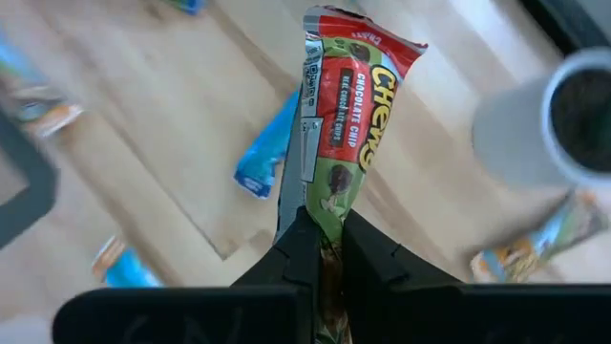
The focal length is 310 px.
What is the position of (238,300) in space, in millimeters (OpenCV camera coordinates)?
(-7, 15, 35)

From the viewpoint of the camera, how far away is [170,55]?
0.256 metres

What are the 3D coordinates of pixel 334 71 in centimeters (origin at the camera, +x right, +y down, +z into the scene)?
(0.9, -2.8, 8.7)

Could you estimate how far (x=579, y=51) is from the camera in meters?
0.286

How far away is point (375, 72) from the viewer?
3.47 inches

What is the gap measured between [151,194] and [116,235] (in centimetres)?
4.1

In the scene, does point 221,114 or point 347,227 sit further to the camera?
point 221,114

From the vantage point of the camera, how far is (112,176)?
24.4 cm

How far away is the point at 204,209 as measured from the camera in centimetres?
25.0

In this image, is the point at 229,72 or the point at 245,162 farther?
the point at 229,72

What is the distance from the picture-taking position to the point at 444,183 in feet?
0.893

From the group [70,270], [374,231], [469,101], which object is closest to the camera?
[374,231]

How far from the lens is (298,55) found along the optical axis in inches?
10.51

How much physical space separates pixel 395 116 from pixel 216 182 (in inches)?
6.43

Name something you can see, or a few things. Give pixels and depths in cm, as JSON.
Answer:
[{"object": "wrapper", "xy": [328, 215], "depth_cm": 8.8}]

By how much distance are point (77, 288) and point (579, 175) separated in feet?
1.218

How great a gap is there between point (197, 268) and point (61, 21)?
227 mm

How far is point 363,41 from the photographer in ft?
0.295
